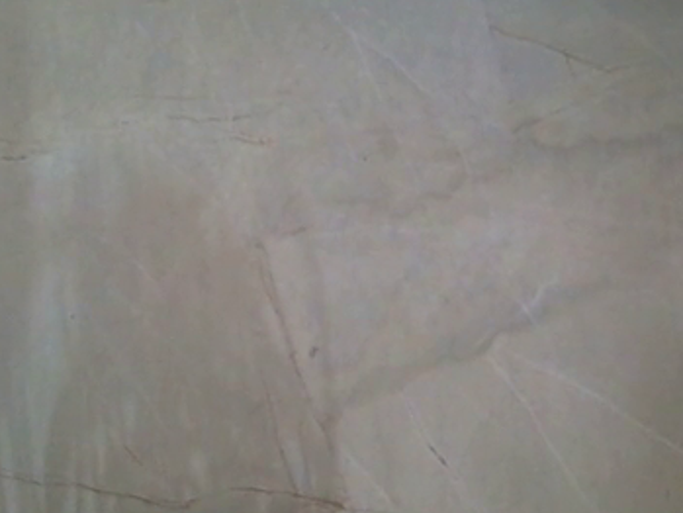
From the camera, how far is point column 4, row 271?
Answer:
Point column 4, row 271 sits about 20.2 centimeters away.
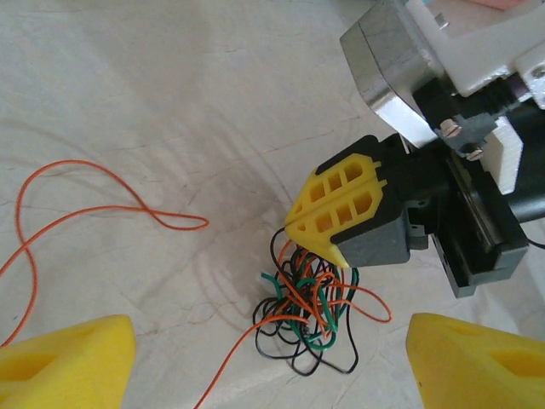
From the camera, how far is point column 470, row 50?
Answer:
Point column 470, row 50 sits about 9.3 centimeters away.
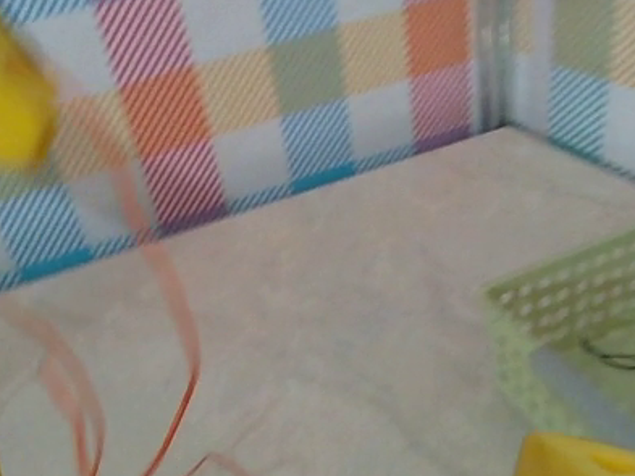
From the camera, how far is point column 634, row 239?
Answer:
Point column 634, row 239 sits about 45.1 centimeters away.
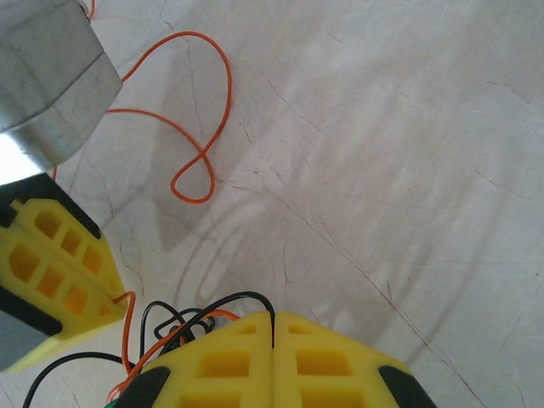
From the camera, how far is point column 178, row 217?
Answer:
Point column 178, row 217 sits about 16.3 centimeters away.
